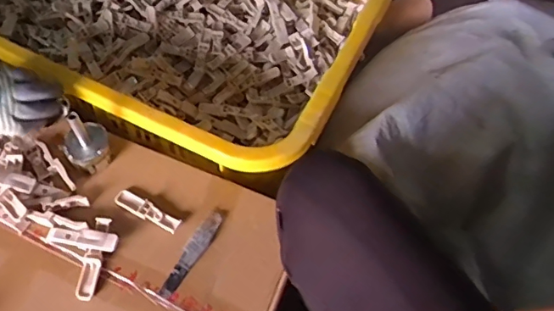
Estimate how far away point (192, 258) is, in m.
0.636
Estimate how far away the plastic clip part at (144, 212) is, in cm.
67.2
